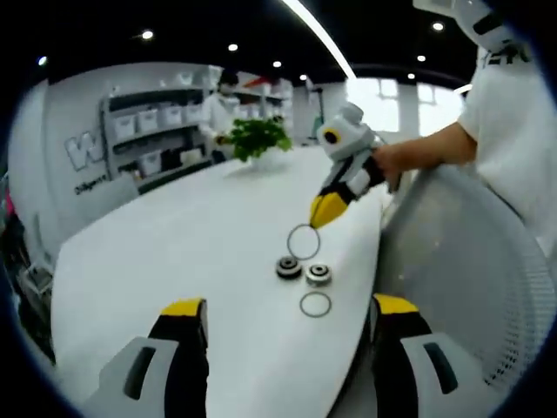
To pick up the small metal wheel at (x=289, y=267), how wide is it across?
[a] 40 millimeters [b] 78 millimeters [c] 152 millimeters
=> [a] 40 millimeters
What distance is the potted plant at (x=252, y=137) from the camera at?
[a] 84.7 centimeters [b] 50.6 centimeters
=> [a] 84.7 centimeters
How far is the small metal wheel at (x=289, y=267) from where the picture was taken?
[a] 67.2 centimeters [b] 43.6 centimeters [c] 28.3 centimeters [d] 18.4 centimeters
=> [c] 28.3 centimeters
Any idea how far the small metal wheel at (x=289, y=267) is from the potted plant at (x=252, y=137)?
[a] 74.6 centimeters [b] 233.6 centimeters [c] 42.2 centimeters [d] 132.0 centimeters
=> [a] 74.6 centimeters
